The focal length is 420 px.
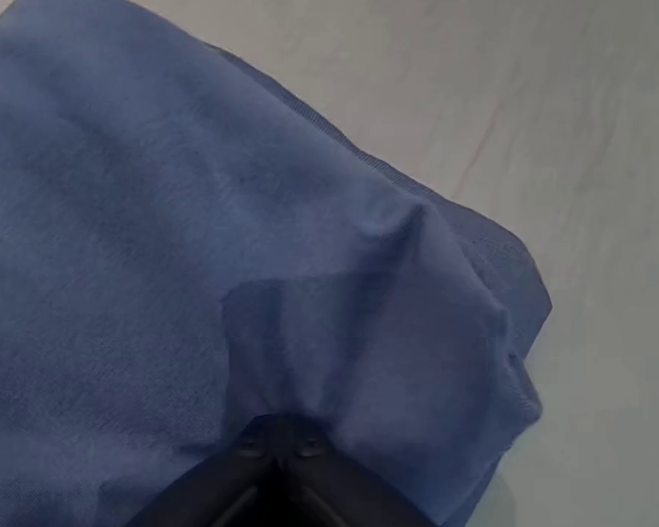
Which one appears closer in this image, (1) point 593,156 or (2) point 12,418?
(2) point 12,418

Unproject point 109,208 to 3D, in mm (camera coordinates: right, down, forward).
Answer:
(-69, -17, 119)

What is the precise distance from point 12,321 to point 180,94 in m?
0.093

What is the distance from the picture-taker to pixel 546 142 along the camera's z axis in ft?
0.572

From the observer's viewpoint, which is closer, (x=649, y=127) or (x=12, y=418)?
(x=12, y=418)

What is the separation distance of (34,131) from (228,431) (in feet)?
0.393

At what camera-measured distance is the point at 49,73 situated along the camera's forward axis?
12.1 cm

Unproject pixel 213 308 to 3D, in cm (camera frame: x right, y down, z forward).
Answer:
(-3.4, 1.4, 12.1)

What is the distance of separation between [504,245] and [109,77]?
0.511 ft

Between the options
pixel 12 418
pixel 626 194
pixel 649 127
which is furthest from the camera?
pixel 649 127

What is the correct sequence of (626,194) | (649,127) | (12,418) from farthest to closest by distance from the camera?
(649,127) → (626,194) → (12,418)

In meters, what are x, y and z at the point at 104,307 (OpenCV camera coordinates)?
(-0.067, 0.014, 0.113)

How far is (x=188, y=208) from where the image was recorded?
12.3 centimetres

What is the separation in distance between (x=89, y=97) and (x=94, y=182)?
33mm

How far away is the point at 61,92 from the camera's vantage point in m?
0.121

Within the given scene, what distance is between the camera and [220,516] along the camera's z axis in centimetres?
6.7

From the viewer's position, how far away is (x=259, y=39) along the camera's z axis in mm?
186

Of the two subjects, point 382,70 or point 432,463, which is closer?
point 432,463

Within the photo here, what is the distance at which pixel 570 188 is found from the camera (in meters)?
0.165

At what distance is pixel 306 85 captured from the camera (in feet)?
0.572

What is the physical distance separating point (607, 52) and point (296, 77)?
0.681 ft

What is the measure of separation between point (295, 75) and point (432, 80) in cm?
6.4

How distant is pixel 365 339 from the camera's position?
120mm
